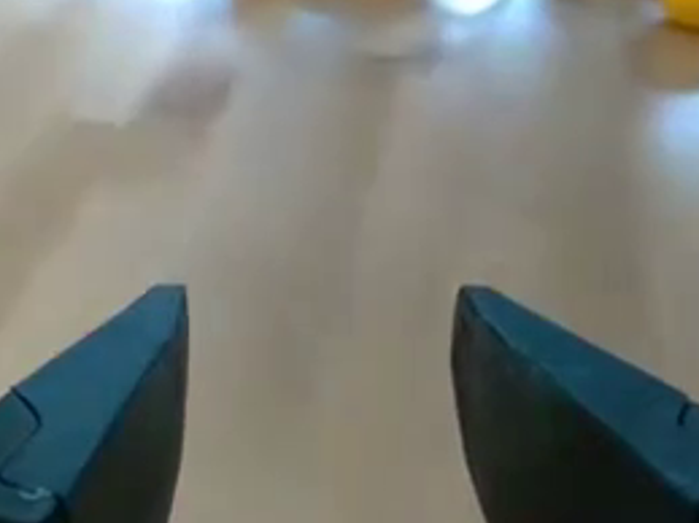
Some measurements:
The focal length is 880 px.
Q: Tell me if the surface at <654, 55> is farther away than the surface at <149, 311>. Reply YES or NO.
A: YES.
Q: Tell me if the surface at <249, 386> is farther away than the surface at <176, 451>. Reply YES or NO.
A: YES.
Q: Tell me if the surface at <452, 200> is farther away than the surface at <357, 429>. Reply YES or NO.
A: YES.
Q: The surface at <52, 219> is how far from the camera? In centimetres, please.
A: 42.2 centimeters.
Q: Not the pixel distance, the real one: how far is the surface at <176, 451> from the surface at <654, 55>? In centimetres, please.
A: 56.7 centimeters.
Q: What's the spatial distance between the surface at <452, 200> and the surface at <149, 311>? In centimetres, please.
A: 38.2 centimeters.
